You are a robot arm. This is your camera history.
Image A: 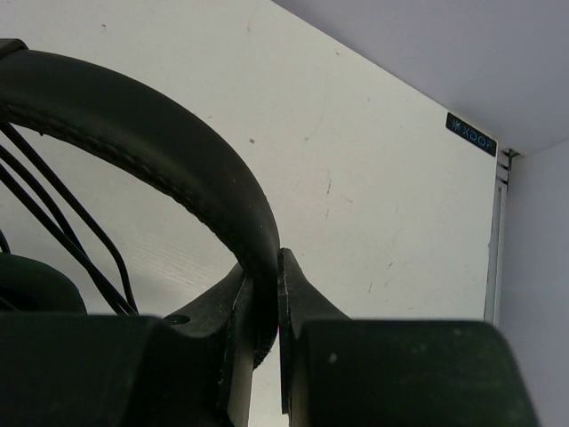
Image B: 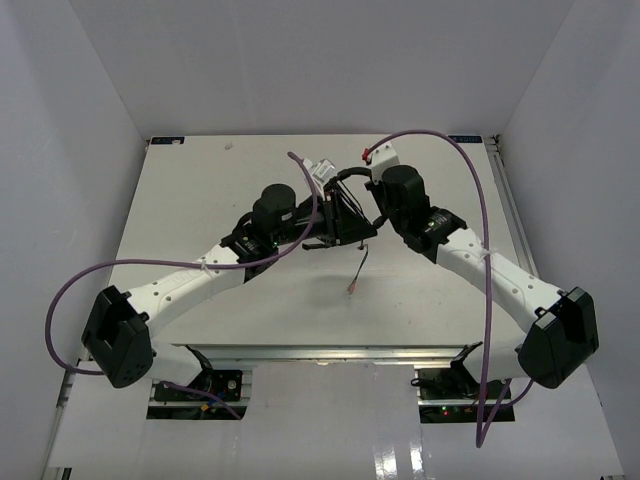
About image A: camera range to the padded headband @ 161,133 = 8 centimeters
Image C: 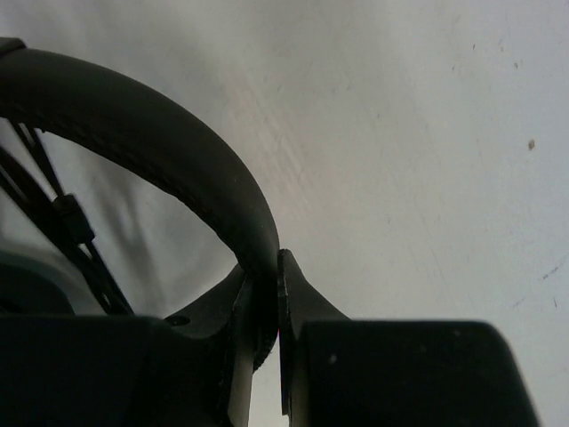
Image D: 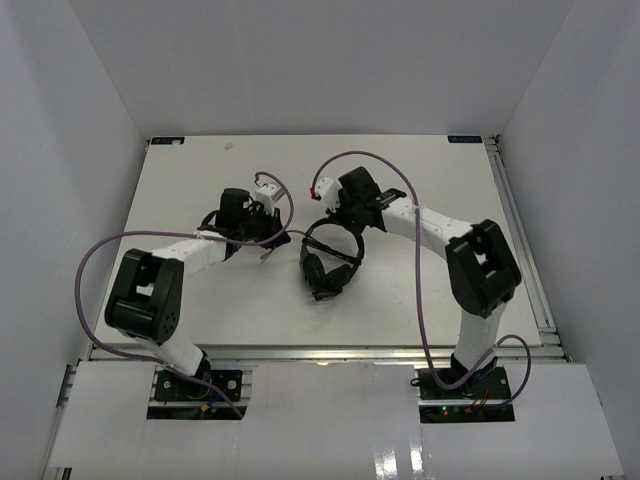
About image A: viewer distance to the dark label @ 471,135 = 57 centimeters
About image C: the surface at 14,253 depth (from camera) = 18 centimeters
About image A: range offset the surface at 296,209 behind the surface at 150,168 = 34 centimeters
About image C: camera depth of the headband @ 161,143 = 8 centimeters
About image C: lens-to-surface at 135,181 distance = 18 centimeters
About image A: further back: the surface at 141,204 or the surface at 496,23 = The surface at 496,23
